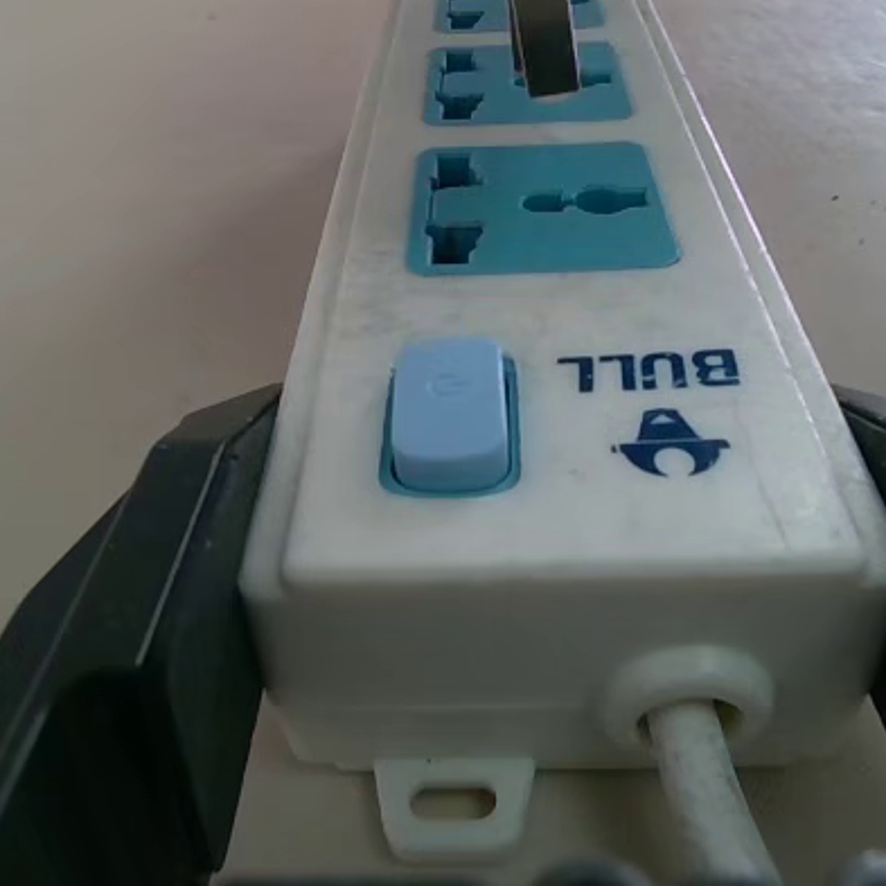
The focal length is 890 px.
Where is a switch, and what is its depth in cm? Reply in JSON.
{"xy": [447, 391], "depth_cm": 8.4}
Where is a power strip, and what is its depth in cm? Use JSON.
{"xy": [566, 501], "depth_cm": 7.8}
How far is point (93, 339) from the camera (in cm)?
15.2
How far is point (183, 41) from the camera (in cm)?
26.0
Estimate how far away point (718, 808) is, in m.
0.07
